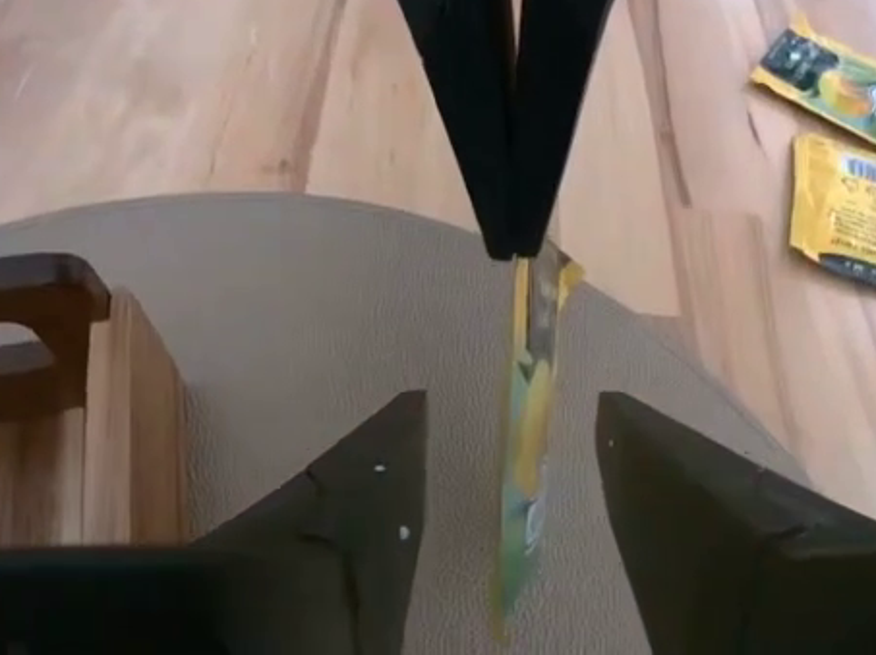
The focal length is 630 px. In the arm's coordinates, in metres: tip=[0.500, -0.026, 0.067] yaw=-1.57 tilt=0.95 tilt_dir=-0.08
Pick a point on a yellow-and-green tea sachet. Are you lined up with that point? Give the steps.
Yellow-and-green tea sachet: at (528, 404)
Where the gripper would land if lowered straight down: (507, 446)
Error right in the picture ≈ 0.004 m
Error up in the picture ≈ 0.007 m
Picture right, in the arm's axes = (cos(yaw), sin(yaw)) = (cos(-1.57), sin(-1.57)) = (0.001, -1.000)
Picture up, in the arm's axes = (-sin(yaw), cos(yaw)) = (1.000, 0.001)
Move = error right × picture right + error up × picture up = 0.004 × (0.001, -1.000) + 0.007 × (1.000, 0.001) = (0.007, -0.004) m
Goal = tip + move = (0.500, -0.026) + (0.007, -0.004) = (0.507, -0.030) m
Distance to move = √(0.007² + (-0.004)²) = 0.008 m
Lined up (within 0.02 m)? 0.008 < 0.02, so yes
